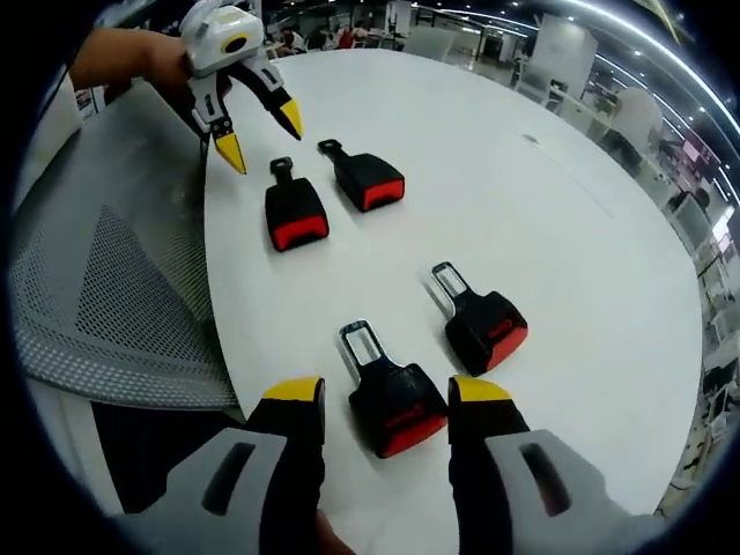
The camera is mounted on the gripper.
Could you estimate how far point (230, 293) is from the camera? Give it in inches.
The camera is 7.1 in from point (230, 293).
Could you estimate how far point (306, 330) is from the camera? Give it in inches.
The camera is 6.7 in from point (306, 330).
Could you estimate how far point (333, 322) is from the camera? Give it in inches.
The camera is 7.0 in from point (333, 322).
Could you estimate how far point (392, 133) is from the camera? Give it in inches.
The camera is 13.5 in from point (392, 133).
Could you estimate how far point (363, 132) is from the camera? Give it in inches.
The camera is 13.3 in from point (363, 132).
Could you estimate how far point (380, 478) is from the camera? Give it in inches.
The camera is 4.6 in from point (380, 478).
